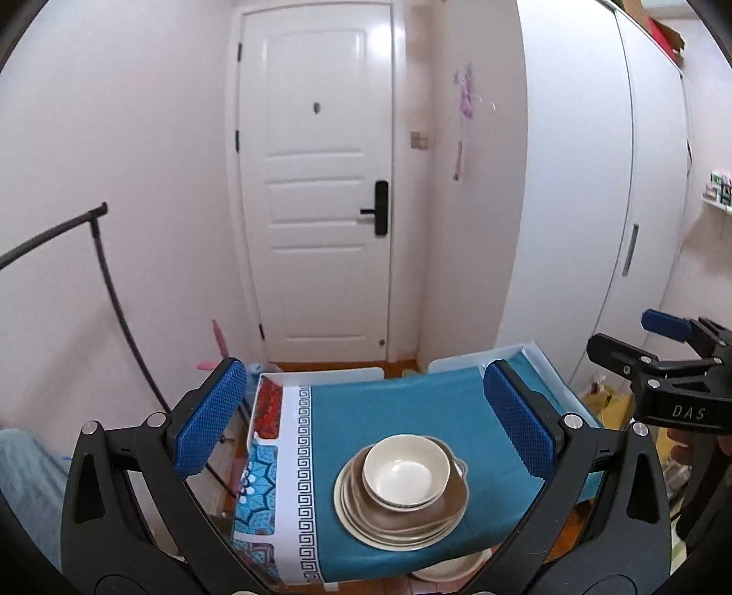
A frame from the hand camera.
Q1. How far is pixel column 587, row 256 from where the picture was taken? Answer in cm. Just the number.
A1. 65.4

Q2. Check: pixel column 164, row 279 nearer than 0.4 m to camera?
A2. No

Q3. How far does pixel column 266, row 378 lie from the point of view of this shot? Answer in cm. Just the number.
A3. 54.3

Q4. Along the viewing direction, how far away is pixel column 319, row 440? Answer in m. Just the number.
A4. 0.450

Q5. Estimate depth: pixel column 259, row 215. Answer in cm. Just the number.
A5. 125.9

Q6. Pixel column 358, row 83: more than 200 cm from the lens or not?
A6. No

